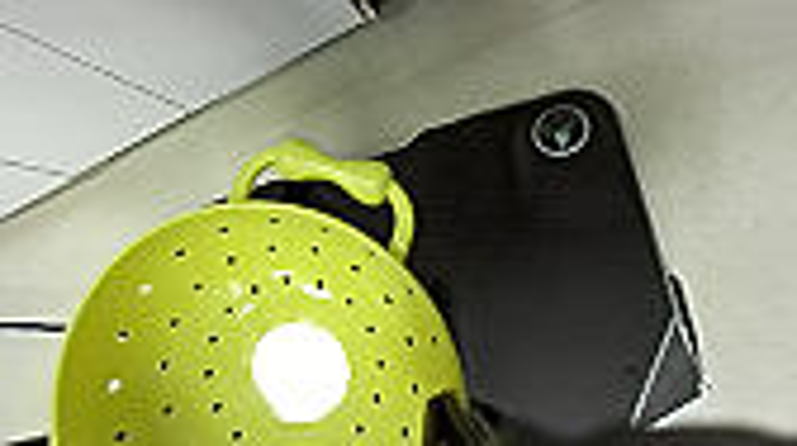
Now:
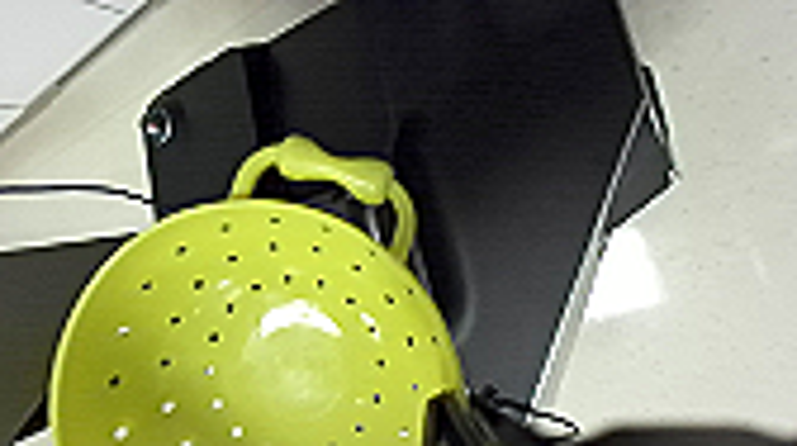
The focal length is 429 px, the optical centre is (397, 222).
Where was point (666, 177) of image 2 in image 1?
[695, 388]
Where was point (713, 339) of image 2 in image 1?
out of view
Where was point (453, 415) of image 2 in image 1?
on the gripper
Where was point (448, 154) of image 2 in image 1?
[475, 324]
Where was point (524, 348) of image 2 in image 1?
out of view
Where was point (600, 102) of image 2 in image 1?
[633, 305]
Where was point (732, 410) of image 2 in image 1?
out of view
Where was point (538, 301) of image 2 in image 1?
out of view
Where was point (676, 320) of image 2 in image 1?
out of view
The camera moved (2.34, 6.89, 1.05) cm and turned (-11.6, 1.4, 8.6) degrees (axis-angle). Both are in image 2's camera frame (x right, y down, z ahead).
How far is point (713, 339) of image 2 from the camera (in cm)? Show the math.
In image 1: out of view, so can't triangulate
Depth ≈ 61.4 cm
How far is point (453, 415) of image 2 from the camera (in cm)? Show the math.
In image 1: it moves with the camera, so can't triangulate
Depth ≈ 12.2 cm
